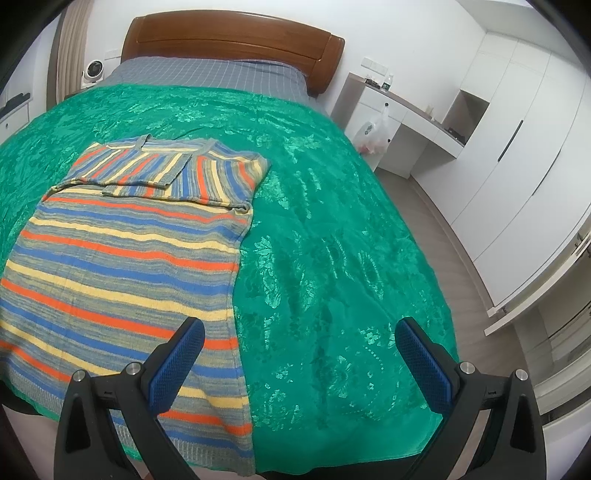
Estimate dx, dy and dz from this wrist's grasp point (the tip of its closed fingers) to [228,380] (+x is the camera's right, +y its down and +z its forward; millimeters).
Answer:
(-63, 75, 43)

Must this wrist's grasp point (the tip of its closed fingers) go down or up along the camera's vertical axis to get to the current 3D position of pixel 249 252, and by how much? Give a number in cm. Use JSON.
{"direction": "up", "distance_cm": 3.9}

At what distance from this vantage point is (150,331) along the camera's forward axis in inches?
6.68

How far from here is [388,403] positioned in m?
0.200

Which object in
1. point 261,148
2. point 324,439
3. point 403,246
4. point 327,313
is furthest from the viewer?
point 261,148

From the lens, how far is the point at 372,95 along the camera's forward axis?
1.283 metres

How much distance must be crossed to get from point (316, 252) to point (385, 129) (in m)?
1.614

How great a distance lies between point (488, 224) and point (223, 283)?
201.3 cm

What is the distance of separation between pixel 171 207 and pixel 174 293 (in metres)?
0.139

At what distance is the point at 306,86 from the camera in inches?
51.53

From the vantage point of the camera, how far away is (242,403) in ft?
0.541

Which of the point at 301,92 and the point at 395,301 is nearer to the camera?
the point at 395,301

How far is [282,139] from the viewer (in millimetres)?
536

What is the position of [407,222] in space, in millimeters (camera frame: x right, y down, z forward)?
(865, -252, 1657)

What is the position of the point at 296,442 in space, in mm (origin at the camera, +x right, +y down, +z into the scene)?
(-2, 178, 160)

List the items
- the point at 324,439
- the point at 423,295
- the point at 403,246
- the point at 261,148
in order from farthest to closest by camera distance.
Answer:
the point at 261,148 > the point at 403,246 > the point at 423,295 > the point at 324,439

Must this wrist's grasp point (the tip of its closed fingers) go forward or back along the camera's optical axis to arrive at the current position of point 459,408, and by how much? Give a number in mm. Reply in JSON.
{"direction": "back", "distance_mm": 87}

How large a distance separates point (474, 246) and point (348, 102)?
1.571 meters

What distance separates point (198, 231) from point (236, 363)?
0.161 meters

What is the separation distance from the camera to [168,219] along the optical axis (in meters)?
0.256

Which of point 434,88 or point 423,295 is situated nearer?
point 423,295

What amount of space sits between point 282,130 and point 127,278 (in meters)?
0.565

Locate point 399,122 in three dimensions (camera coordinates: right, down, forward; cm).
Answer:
(79.5, -103.3, 144.5)

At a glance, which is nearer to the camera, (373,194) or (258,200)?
(258,200)

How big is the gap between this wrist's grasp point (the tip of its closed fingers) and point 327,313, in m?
0.134

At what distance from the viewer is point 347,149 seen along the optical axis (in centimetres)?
65.9

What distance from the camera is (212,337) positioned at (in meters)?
0.187
